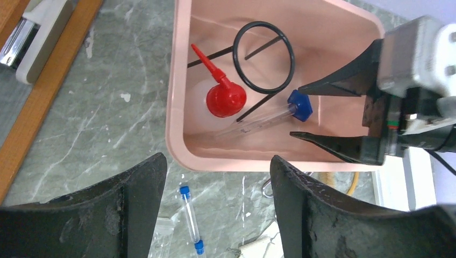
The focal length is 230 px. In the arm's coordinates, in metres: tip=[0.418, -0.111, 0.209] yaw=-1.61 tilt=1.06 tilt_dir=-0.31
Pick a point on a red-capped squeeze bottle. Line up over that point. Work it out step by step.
Red-capped squeeze bottle: at (215, 98)
Where the gripper would land: (193, 156)
Gap right in the image ≈ 0.023 m
Gap up in the image ≈ 0.055 m
Image right, in the arm's axes = (cos(yaw), sin(yaw)) = (cos(-1.61), sin(-1.61)) = (-0.039, -0.999)
Image up, in the arm's axes = (-sin(yaw), cos(yaw)) = (0.999, -0.039)
Move = gap right × image right + gap up × image up = 0.023 × (-0.039, -0.999) + 0.055 × (0.999, -0.039) = (0.054, -0.025) m
Target = tip + move = (0.418, -0.111) + (0.054, -0.025) = (0.472, -0.136) m
Length of the move = √(0.054² + (-0.025)²) = 0.060 m
Lined up already (within 0.02 m)? 0.060 ≥ 0.02, so no
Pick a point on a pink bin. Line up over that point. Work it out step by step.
Pink bin: at (329, 29)
Where the gripper would land: (193, 156)
Gap right in the image ≈ 0.231 m
Gap up in the image ≈ 0.200 m
Image right, in the arm's axes = (cos(yaw), sin(yaw)) = (cos(-1.61), sin(-1.61)) = (-0.039, -0.999)
Image up, in the arm's axes = (-sin(yaw), cos(yaw)) = (0.999, -0.039)
Move = gap right × image right + gap up × image up = 0.231 × (-0.039, -0.999) + 0.200 × (0.999, -0.039) = (0.191, -0.239) m
Target = tip + move = (0.418, -0.111) + (0.191, -0.239) = (0.609, -0.350) m
Length of the move = √(0.191² + (-0.239)²) = 0.306 m
Lined up already (within 0.02 m)? 0.306 ≥ 0.02, so no
